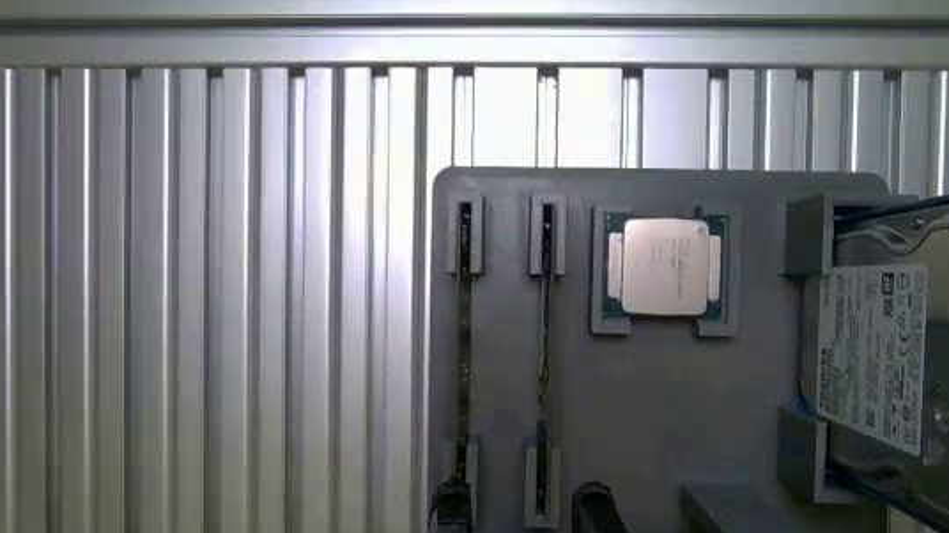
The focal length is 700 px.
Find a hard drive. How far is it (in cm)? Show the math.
Position in the image: (916, 362)
Edge pixels: (917, 204), (917, 516)
Apparent size = 516 − 204 = 312 px
Real size ≈ 10.3 cm
Depth = focal length × real size ÷ apparent size = 700 × 10.3 ÷ 312 = 23.1 cm
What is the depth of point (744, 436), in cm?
31.7
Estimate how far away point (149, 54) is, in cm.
33.5
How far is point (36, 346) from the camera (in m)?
0.339
